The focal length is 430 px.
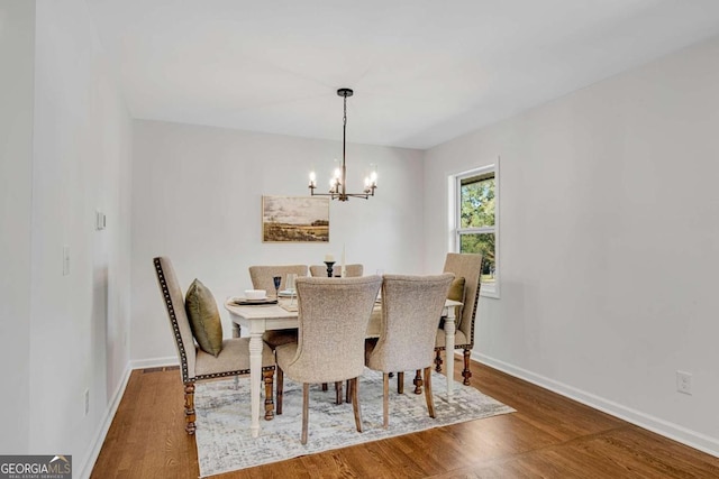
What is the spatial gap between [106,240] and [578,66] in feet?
11.3

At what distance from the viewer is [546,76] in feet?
10.3

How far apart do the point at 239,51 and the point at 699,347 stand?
3.38 metres

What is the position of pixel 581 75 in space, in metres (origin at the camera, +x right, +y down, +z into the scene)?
(1.63, -1.20, 3.13)

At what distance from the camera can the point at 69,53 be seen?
192 cm

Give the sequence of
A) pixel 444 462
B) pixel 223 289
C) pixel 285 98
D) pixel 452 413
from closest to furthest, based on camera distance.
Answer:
pixel 444 462, pixel 452 413, pixel 285 98, pixel 223 289

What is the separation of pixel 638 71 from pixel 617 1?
40.2 inches

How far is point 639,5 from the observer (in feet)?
7.21

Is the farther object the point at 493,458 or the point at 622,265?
the point at 622,265

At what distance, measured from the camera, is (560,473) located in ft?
7.39

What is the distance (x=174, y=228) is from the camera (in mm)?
4340

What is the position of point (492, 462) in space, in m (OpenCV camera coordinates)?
(0.74, 1.24, 2.37)

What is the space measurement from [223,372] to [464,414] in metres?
1.68

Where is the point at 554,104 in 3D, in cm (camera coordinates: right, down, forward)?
(166, -115, 363)

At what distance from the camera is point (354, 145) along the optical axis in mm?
5191

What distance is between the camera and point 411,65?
2.97 metres

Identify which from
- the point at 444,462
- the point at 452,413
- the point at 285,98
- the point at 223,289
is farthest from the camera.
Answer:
the point at 223,289

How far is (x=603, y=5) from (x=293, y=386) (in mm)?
3330

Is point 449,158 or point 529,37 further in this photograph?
point 449,158

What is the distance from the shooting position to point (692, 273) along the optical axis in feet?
8.64

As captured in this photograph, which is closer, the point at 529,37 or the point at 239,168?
the point at 529,37

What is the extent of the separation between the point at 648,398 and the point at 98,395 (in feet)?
11.4

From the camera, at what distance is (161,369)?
4.12 metres
